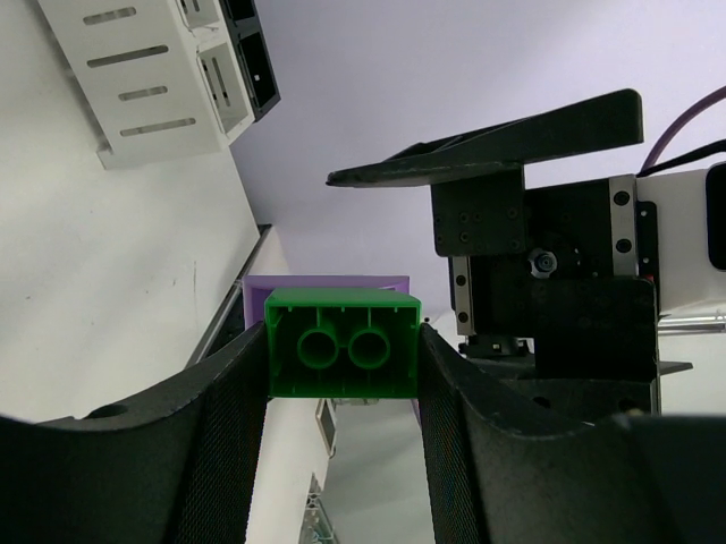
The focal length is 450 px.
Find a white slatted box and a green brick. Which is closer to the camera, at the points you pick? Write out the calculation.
White slatted box: at (154, 67), depth ≈ 38.2 cm
Green brick: at (342, 342), depth ≈ 13.5 cm
Depths: 13.5 < 38.2
Closer: green brick
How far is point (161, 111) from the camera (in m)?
0.405
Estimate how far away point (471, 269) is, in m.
0.234
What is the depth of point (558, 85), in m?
0.662
